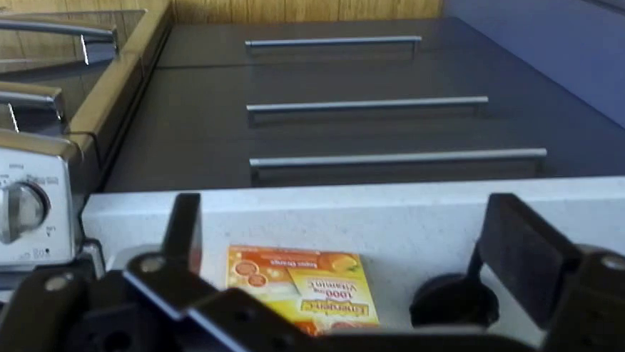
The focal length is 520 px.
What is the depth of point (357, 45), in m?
1.052
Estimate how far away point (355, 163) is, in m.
0.587
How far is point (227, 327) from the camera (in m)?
0.089
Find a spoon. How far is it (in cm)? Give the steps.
Position in the image: (454, 300)
Edges: (410, 316), (485, 285)
Apparent size = sqrt((485 - 410)^2 + (316 - 285)^2) = 81 px
Physical size ≈ 8.4 cm
Distance = focal length * physical size / apparent size = 520 * 8.4 / 81 = 53.9 cm
